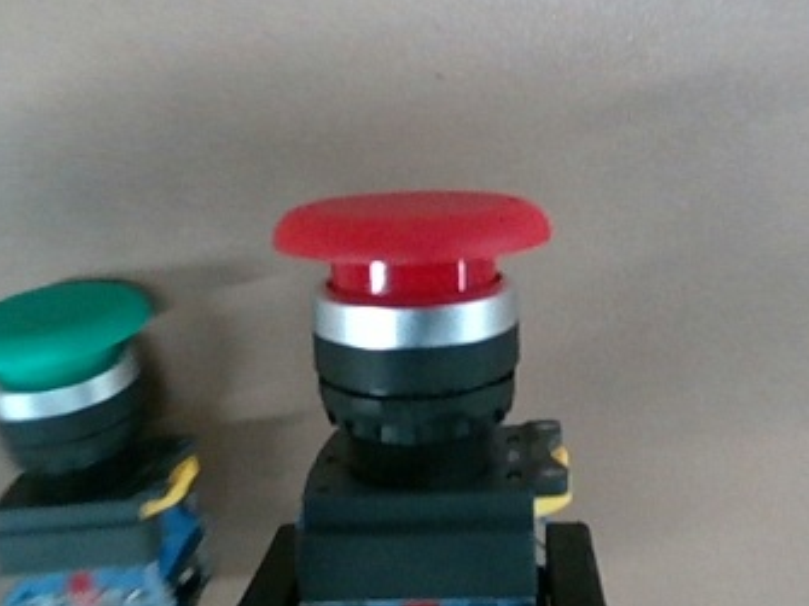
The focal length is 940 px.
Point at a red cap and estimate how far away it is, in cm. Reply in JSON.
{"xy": [404, 249], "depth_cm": 12.7}
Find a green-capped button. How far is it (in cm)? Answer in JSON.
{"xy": [49, 336], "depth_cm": 18.4}
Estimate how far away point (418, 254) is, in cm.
12.7
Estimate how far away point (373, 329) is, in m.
0.129
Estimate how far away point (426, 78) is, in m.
0.199
